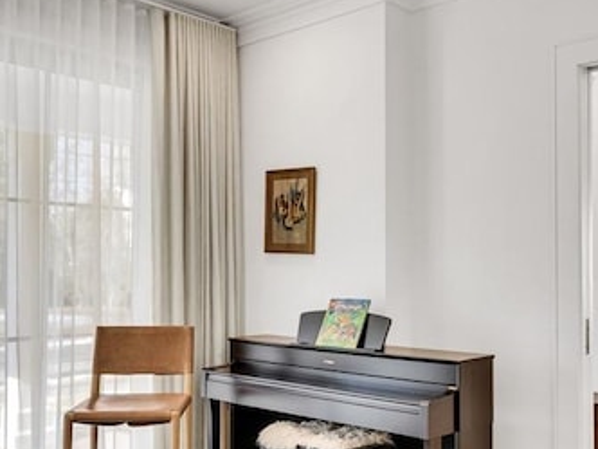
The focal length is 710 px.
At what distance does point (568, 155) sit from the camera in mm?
3090

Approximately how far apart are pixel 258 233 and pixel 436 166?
1174 millimetres

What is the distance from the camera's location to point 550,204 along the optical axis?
10.3ft

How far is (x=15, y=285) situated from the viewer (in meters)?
3.43

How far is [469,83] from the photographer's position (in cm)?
349

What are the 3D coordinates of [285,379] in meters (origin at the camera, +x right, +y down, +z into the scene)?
(-0.06, 0.76, 3.44)

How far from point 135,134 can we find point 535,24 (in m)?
2.13

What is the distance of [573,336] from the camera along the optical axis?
3019 millimetres

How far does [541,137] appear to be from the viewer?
319 cm

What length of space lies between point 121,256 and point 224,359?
850 mm

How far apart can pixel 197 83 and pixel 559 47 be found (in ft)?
6.55

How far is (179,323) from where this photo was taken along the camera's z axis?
3949mm

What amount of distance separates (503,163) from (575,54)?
57 centimetres

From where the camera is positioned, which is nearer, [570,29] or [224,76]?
[570,29]

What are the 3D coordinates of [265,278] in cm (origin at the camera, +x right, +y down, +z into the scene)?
(-19, 32, 415)

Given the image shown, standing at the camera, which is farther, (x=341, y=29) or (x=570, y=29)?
(x=341, y=29)

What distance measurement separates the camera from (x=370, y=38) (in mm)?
3658

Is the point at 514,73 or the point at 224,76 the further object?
the point at 224,76

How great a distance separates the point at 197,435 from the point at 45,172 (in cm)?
163

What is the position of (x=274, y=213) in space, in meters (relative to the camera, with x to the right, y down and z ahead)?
(-0.13, -0.06, 4.10)

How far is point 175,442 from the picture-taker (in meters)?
3.08
